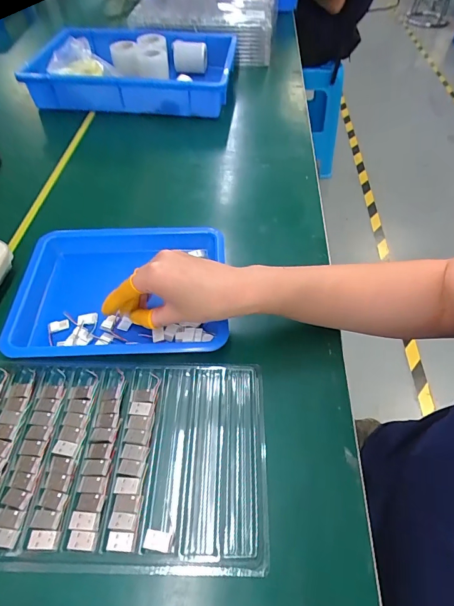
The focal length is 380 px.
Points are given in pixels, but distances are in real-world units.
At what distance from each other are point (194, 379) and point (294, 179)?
35.2 cm

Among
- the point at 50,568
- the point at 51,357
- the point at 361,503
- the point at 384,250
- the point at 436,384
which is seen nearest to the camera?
the point at 50,568

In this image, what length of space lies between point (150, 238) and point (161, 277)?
146 millimetres

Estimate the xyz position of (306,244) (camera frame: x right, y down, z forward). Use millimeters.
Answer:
(100, -74, 476)

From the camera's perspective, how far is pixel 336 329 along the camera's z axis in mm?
379

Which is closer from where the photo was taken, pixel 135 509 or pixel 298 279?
pixel 135 509

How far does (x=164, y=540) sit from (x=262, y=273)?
224 millimetres

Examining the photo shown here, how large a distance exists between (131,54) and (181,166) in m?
0.308

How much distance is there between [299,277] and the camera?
347 millimetres

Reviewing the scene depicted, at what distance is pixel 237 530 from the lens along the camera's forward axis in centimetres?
28.4

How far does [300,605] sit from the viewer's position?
0.260m

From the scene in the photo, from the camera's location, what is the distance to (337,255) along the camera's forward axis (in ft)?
5.608

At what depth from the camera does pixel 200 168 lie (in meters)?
0.581

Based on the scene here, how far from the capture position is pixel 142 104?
66.8 centimetres

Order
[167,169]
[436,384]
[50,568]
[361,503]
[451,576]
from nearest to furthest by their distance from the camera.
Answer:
[451,576] < [50,568] < [361,503] < [167,169] < [436,384]

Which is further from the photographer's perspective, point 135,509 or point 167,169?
point 167,169

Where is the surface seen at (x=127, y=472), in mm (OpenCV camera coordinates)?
(-79, 135, 300)

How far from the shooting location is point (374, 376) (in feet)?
3.765

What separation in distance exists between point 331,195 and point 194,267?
59.94 inches

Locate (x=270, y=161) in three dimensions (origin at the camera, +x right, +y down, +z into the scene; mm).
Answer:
(69, -223, 597)

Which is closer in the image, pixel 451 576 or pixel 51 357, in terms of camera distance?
pixel 451 576

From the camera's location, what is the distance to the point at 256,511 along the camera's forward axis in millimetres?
295

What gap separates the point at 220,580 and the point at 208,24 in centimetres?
92.5
